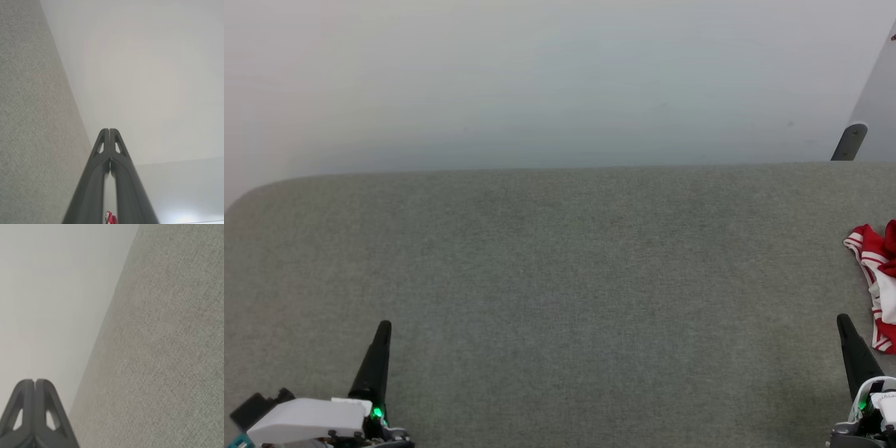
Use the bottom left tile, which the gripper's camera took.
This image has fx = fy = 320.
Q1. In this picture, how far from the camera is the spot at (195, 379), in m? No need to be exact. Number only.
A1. 0.23

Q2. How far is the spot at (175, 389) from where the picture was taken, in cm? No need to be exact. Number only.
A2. 24

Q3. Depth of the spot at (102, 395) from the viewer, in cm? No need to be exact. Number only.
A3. 37

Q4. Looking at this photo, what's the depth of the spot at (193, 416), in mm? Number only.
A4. 223

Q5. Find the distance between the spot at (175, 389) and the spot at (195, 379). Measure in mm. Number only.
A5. 21

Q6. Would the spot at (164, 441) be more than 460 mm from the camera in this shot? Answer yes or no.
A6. No.

